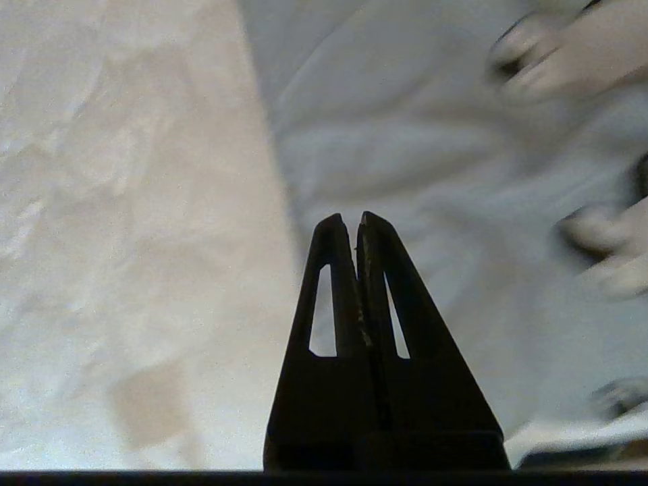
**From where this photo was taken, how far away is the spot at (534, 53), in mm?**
I'd say 231 millimetres.

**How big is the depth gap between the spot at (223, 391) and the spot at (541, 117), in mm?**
294 millimetres, approximately.

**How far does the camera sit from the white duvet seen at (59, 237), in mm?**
It's about 684 millimetres away.

